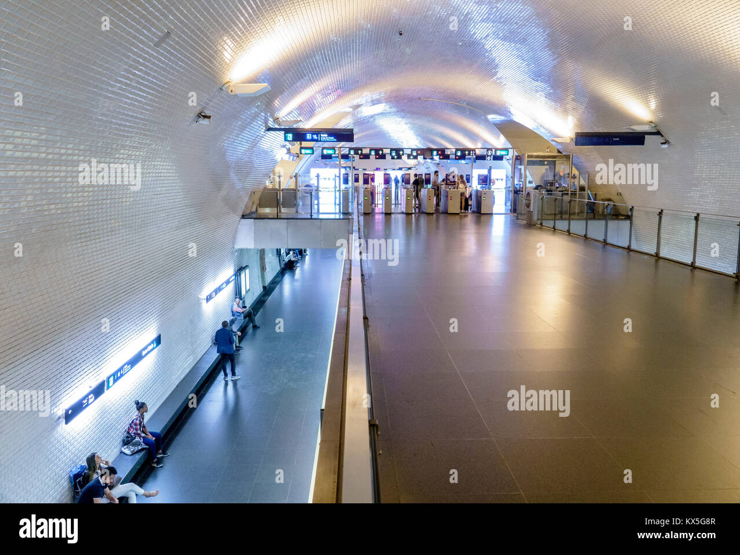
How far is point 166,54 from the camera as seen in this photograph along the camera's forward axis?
7882 mm

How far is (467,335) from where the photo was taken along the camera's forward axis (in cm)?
612

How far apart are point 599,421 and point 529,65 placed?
47.5 feet

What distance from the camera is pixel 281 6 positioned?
32.0 ft

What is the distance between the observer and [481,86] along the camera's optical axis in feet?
68.6

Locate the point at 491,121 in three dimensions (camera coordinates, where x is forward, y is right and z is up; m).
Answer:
(27.26, 5.69, 7.34)

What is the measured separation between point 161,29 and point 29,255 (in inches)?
129

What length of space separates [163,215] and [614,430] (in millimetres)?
10502

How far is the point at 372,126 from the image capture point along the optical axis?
40.8m

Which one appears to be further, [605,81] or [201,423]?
[605,81]

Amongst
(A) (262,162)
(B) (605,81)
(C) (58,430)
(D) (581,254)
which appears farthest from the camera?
(A) (262,162)

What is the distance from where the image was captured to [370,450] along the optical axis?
2457 millimetres

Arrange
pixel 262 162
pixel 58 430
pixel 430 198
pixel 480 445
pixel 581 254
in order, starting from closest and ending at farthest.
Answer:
pixel 480 445 → pixel 58 430 → pixel 581 254 → pixel 262 162 → pixel 430 198

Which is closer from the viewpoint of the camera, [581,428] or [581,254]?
[581,428]

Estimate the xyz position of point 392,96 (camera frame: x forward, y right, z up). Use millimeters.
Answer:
(26036, 1015, 8105)

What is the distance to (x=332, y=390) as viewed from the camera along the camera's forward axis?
3276 millimetres

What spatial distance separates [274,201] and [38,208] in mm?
13702

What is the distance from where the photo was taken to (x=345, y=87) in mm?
20793

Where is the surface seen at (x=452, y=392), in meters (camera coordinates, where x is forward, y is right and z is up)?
(4.57, 0.65, -0.90)

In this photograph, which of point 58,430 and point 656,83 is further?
point 656,83

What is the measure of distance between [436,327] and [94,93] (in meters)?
4.96

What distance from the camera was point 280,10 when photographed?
32.4 ft

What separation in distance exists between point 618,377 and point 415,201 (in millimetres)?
20813
